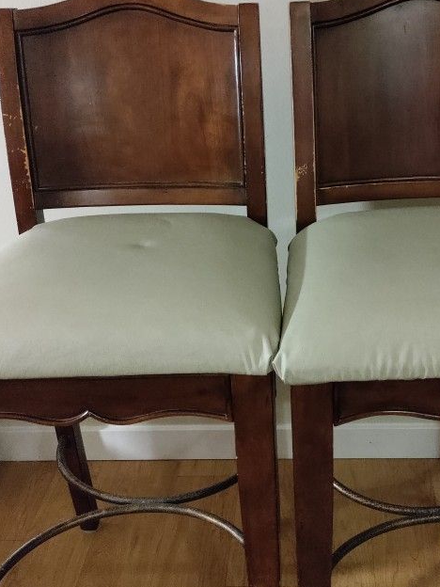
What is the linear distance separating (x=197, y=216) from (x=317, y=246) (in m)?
0.21

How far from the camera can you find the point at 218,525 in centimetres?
114

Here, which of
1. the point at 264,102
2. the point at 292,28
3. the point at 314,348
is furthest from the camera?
the point at 264,102

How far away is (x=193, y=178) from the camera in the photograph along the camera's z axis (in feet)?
4.18

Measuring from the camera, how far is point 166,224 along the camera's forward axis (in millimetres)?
1189

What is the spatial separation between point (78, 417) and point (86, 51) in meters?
0.57

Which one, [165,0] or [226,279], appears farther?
[165,0]

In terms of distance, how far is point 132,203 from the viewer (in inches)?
50.7

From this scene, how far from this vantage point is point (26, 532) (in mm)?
1574

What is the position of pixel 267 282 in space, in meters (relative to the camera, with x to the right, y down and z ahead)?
(0.06, -0.01, 1.04)

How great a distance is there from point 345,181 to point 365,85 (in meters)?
0.15

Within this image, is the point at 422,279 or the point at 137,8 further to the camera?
the point at 137,8

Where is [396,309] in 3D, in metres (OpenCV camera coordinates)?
(0.20, 0.02, 0.91)

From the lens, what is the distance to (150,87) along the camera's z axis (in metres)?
1.24

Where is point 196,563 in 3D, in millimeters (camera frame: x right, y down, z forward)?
(-40, 470, 1465)

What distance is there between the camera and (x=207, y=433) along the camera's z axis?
172cm

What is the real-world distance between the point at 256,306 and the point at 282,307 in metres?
0.10

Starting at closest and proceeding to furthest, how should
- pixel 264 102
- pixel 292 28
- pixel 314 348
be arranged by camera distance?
1. pixel 314 348
2. pixel 292 28
3. pixel 264 102

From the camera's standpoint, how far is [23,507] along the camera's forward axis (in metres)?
1.64

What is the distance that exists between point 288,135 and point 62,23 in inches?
17.1

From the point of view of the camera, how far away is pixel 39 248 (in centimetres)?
112

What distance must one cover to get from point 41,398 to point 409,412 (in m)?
0.43
